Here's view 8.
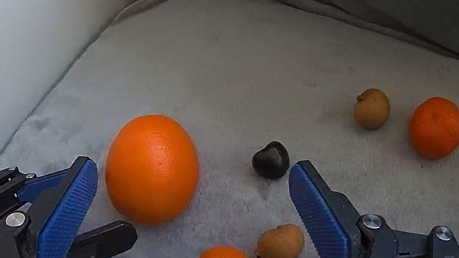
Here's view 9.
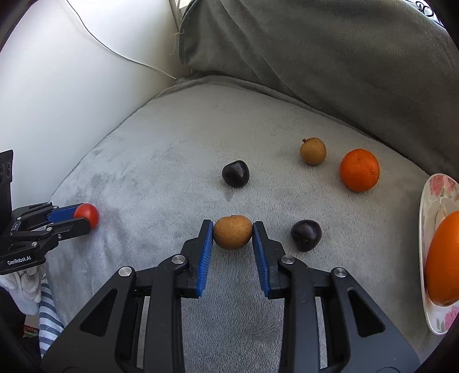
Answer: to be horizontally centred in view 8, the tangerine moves right.
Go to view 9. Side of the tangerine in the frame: right.
